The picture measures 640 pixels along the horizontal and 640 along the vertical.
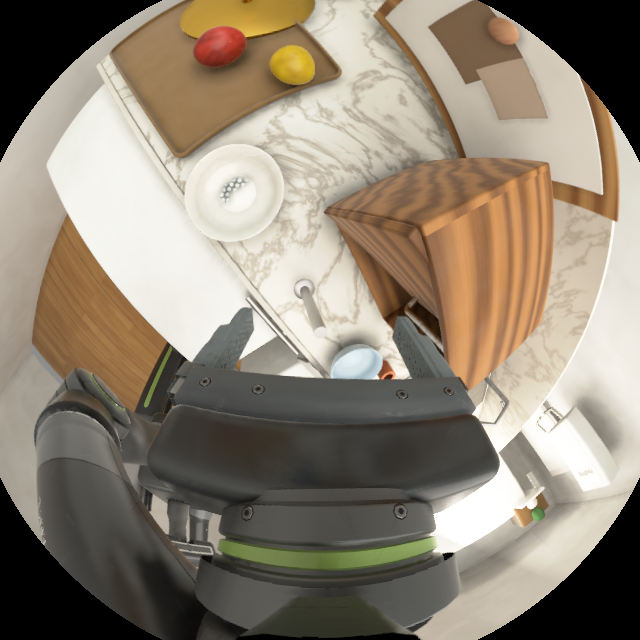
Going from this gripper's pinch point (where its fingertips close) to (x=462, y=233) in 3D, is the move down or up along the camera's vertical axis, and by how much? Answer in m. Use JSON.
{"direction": "up", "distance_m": 0.071}

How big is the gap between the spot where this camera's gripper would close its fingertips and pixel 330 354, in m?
0.393

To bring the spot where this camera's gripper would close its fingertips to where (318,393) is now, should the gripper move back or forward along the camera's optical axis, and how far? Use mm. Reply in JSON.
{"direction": "back", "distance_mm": 94}

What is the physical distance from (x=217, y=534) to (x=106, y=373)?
3163mm

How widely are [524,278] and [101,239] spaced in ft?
2.635

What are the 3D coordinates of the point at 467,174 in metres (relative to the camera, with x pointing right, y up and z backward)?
(0.172, 0.170, -0.168)

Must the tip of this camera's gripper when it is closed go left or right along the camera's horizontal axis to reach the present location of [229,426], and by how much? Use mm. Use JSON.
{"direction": "left", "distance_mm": 30}

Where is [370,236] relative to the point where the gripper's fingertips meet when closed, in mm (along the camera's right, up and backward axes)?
(57, 103, -77)

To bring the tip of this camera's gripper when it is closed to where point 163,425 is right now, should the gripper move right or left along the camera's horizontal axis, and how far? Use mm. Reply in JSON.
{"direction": "left", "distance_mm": 52}

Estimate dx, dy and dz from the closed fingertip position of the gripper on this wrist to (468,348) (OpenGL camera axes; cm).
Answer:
(17.6, -3.2, -5.2)

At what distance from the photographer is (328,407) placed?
64 millimetres

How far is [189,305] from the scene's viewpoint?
1.463 feet

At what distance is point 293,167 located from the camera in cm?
30.9

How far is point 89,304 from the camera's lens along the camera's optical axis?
1.016 m

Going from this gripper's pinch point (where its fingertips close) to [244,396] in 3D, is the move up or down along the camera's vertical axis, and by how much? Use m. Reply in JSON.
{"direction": "down", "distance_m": 0.023}

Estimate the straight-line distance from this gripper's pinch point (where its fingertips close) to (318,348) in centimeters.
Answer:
37.0

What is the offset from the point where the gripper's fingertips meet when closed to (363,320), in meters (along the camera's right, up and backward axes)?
(0.102, 0.001, -0.349)

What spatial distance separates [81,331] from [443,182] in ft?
8.191

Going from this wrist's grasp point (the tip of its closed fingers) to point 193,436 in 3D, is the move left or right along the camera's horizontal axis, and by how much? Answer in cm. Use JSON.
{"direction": "left", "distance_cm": 3.9}

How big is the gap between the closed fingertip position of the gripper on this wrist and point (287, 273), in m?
0.275
